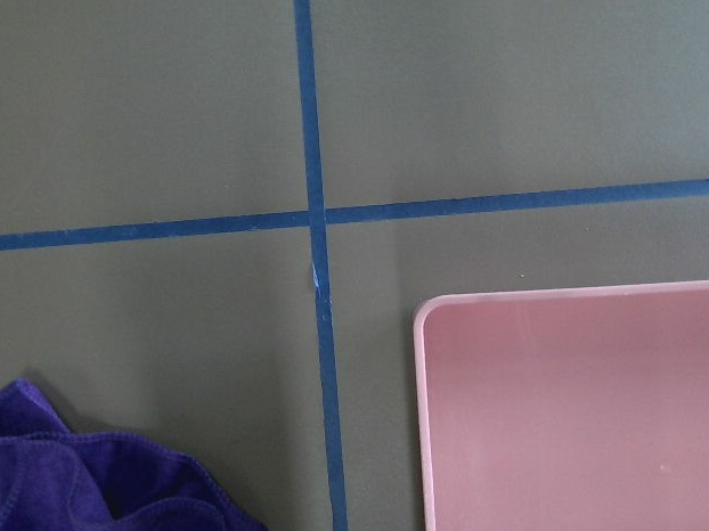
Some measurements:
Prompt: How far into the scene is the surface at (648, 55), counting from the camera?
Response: around 33.4 centimetres

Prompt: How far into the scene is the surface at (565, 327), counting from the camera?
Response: around 33.4 centimetres

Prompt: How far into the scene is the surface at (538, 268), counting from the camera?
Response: around 33.6 centimetres

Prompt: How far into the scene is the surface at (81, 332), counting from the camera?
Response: around 33.9 centimetres

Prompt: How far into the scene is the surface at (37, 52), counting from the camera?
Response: around 33.7 centimetres

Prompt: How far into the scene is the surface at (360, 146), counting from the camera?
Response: around 33.6 centimetres

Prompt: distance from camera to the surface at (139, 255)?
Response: around 33.8 centimetres

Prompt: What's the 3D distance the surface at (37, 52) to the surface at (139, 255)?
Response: around 14.6 centimetres

